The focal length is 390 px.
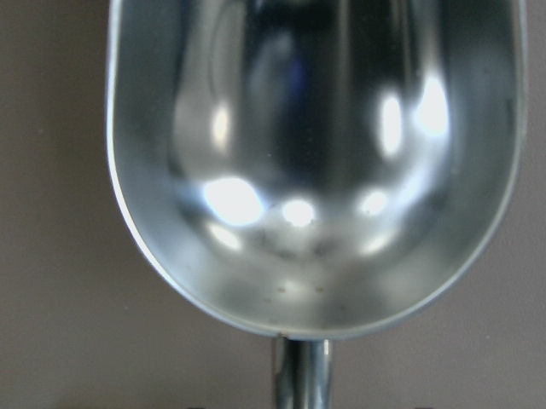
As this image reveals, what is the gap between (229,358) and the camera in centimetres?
18.1

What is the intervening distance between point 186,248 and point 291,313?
0.038 meters

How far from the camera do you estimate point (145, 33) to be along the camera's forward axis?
0.386 feet

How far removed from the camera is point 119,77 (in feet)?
0.393

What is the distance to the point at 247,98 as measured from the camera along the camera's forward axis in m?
0.124

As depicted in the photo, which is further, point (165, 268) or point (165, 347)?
point (165, 347)

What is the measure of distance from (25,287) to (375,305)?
0.514 feet

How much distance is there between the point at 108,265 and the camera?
168 mm

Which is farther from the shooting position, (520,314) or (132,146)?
(520,314)

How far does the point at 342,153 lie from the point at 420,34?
0.135 feet

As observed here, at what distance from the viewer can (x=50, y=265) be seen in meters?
0.172

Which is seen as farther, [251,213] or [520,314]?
[520,314]

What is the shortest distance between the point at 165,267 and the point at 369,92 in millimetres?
82

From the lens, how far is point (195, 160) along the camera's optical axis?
5.01 inches

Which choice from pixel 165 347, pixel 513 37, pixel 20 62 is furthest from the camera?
pixel 165 347

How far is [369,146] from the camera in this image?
0.410 feet

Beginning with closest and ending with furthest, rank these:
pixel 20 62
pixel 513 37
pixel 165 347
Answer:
1. pixel 513 37
2. pixel 20 62
3. pixel 165 347

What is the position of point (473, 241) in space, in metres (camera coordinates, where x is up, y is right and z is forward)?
(-0.012, 0.061, 0.121)

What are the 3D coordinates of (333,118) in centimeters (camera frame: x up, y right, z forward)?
(2.7, 1.9, 12.4)

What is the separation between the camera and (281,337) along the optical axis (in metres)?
0.116

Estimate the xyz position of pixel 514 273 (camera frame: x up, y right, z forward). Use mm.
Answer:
(-26, 89, 146)

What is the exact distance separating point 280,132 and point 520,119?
0.073 metres

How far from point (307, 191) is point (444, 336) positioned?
0.090m
